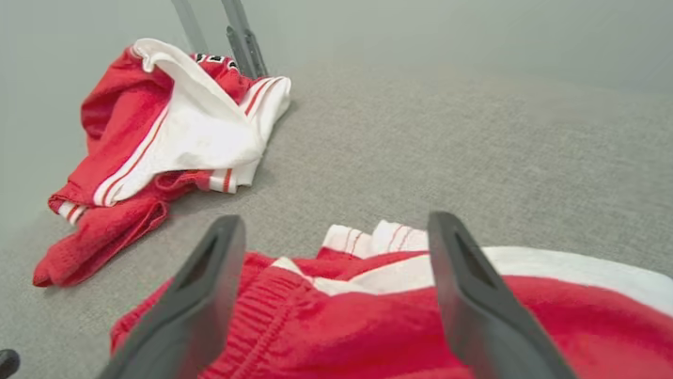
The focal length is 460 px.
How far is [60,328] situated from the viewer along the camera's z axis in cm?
26.1

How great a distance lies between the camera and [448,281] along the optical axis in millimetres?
90

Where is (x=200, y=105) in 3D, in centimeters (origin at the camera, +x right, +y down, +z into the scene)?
(-9.4, -5.8, 31.9)

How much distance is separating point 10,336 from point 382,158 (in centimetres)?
25.6

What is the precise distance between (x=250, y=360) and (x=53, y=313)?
0.202m

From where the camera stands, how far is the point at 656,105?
0.978 feet

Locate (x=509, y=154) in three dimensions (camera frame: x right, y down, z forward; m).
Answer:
(0.103, -0.021, 0.279)

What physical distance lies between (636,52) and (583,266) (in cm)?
52.3

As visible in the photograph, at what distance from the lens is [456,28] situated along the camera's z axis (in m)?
0.723

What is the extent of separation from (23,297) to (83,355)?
0.296 ft

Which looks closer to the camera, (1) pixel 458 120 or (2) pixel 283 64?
(1) pixel 458 120

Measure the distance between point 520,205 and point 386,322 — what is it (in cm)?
13.5

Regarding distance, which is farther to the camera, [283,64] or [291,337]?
[283,64]

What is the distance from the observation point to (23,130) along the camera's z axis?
2.281ft

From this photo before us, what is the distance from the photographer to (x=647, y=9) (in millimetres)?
535

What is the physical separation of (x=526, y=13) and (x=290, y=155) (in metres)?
0.468

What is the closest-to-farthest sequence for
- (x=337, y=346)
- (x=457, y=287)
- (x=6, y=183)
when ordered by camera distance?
(x=457, y=287) → (x=337, y=346) → (x=6, y=183)

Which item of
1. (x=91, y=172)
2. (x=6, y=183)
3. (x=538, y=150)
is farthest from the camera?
(x=6, y=183)

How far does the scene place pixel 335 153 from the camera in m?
0.325

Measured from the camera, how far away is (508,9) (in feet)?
2.127

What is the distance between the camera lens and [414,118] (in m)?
0.340

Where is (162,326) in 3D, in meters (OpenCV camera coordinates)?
(-0.029, 0.023, 0.075)
